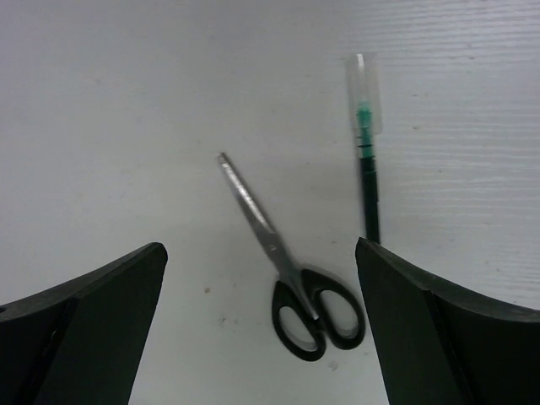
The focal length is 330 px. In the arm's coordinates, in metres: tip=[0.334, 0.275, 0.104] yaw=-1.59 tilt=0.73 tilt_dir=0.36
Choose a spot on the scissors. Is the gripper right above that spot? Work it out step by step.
Scissors: pixel (299, 287)
Where the gripper would land: (299, 212)
Gap right in the image ≈ 0.000 m
Gap up in the image ≈ -0.053 m
Image right, in the arm's axes = (cos(yaw), sin(yaw)) = (cos(-1.59), sin(-1.59)) = (-0.019, -1.000)
Image up, in the arm's axes = (-sin(yaw), cos(yaw)) = (1.000, -0.019)
Move = gap right × image right + gap up × image up = 0.000 × (-0.019, -1.000) + (-0.053) × (1.000, -0.019) = (-0.053, 0.001) m
Goal = tip + move = (0.334, 0.275) + (-0.053, 0.001) = (0.281, 0.276) m
Length of the move = √((-0.053)² + 0.001²) = 0.053 m
Lined up (within 0.02 m)? 0.053 ≥ 0.02, so no
